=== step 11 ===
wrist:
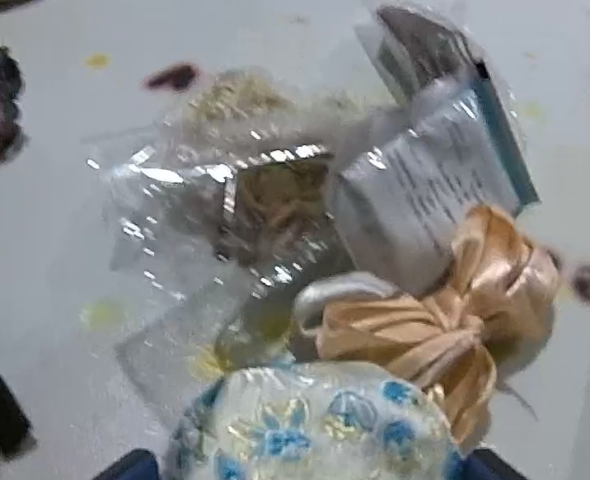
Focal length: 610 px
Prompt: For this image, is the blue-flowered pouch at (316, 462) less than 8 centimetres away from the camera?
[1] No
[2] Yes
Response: [1] No

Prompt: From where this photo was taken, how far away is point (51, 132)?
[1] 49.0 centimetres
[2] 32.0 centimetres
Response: [2] 32.0 centimetres

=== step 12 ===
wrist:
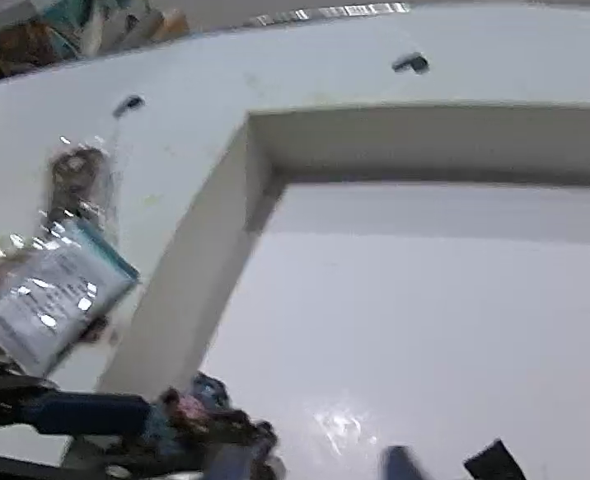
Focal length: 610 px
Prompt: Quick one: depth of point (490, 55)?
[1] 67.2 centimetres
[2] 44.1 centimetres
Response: [2] 44.1 centimetres

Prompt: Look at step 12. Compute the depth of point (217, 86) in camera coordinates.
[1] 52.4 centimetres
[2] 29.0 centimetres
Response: [1] 52.4 centimetres

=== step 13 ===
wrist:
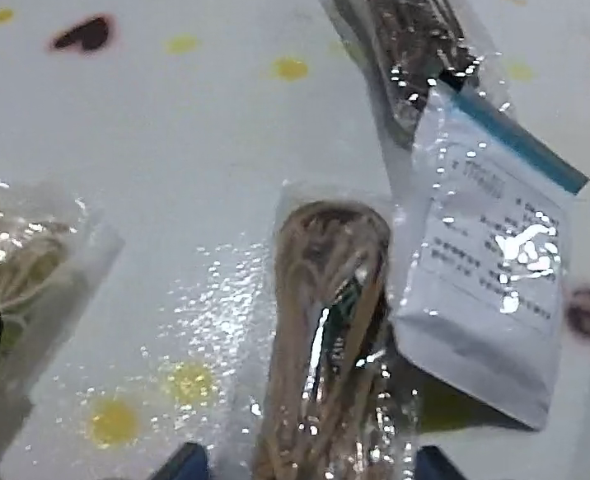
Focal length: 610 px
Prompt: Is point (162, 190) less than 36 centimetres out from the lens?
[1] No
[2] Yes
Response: [2] Yes

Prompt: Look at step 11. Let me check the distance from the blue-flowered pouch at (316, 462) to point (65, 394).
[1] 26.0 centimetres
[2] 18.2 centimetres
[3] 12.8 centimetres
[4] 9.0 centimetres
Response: [3] 12.8 centimetres

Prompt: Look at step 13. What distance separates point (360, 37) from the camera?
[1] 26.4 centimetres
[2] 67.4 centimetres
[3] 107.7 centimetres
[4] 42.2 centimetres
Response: [1] 26.4 centimetres

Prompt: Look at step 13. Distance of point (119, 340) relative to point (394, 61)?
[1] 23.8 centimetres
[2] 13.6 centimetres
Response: [2] 13.6 centimetres

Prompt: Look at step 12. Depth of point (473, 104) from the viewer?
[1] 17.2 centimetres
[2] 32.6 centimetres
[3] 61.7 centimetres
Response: [2] 32.6 centimetres

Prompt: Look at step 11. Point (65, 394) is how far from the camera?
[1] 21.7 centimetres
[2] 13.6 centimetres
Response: [1] 21.7 centimetres

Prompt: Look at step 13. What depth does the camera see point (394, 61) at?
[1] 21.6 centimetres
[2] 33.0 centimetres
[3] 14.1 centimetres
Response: [1] 21.6 centimetres

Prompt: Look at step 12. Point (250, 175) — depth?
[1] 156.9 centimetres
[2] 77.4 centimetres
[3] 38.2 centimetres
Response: [3] 38.2 centimetres

